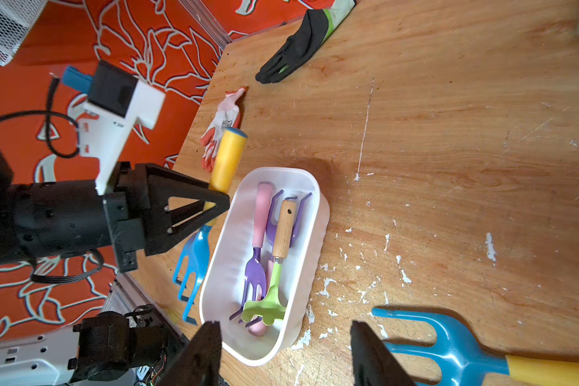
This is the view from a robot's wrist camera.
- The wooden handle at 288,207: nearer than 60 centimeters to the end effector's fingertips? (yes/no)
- yes
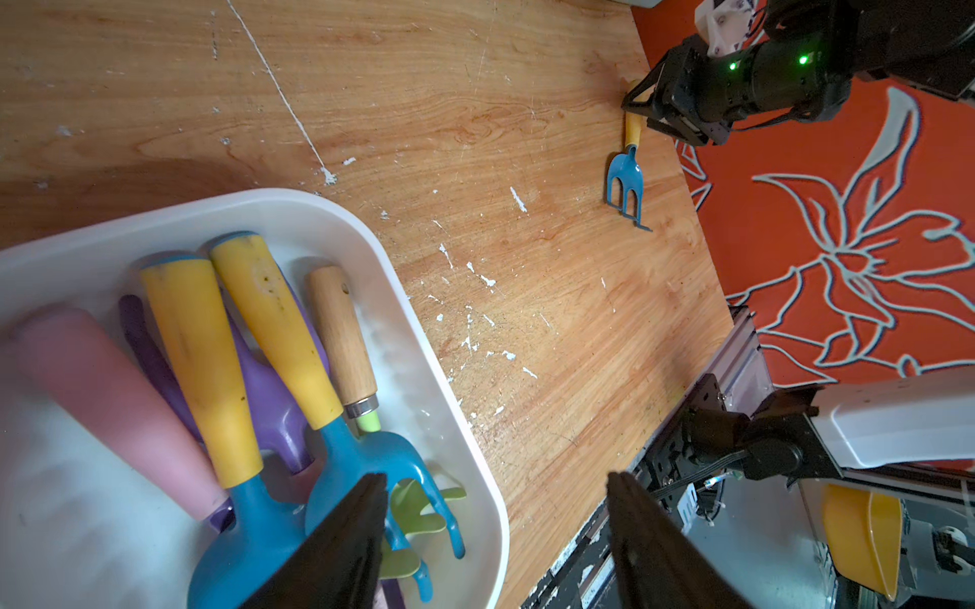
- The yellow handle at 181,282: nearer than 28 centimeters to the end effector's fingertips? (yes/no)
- yes
